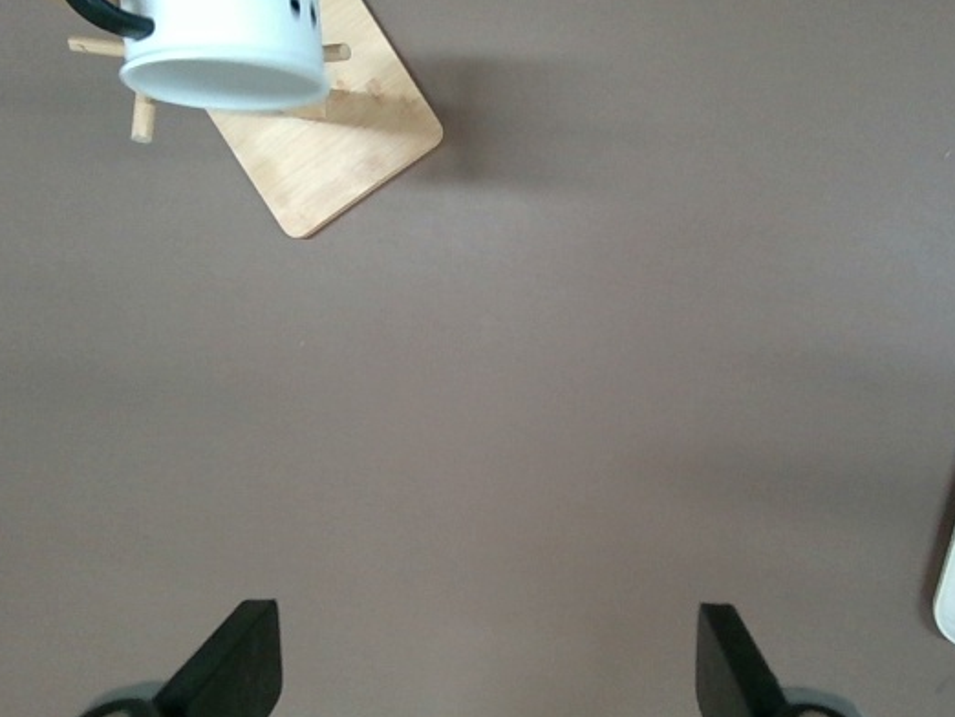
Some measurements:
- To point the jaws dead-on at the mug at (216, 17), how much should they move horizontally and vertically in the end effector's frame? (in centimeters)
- Left 12 cm, up 20 cm.
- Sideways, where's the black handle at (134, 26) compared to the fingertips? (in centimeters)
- Left 16 cm.
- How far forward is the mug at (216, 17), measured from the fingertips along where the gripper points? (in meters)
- 0.15 m.
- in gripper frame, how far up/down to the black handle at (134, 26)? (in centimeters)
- Up 19 cm.
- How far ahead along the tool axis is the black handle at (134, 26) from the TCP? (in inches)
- 6 in.
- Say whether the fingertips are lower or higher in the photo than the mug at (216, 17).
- Lower.
